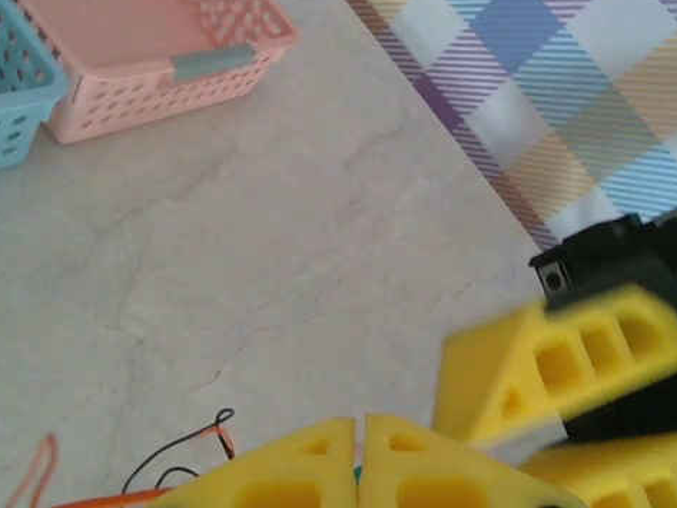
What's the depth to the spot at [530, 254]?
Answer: 66.0 cm
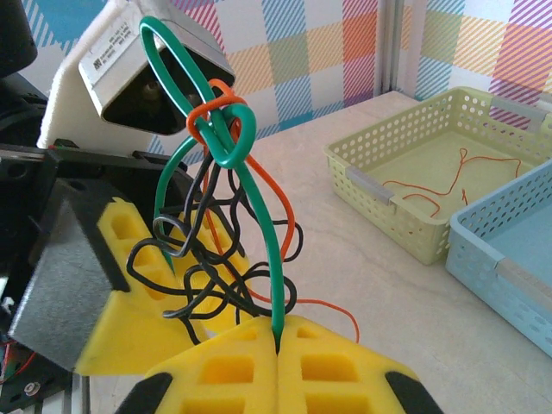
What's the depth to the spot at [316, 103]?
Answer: 79.1 cm
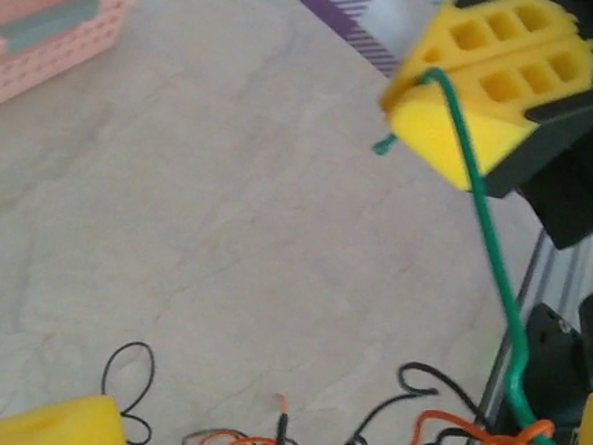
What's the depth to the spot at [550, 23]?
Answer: 16.0 cm
